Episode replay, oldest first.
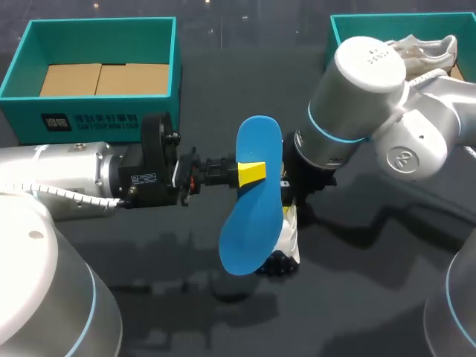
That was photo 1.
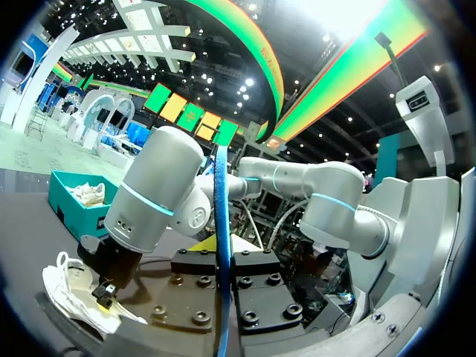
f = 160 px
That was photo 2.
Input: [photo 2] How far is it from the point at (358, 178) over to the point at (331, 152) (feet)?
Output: 25.2 ft
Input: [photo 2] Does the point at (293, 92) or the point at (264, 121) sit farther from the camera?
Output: the point at (264, 121)
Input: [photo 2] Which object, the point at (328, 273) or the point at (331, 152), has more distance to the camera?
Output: the point at (331, 152)
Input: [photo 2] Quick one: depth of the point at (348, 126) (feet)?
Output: 14.4 ft
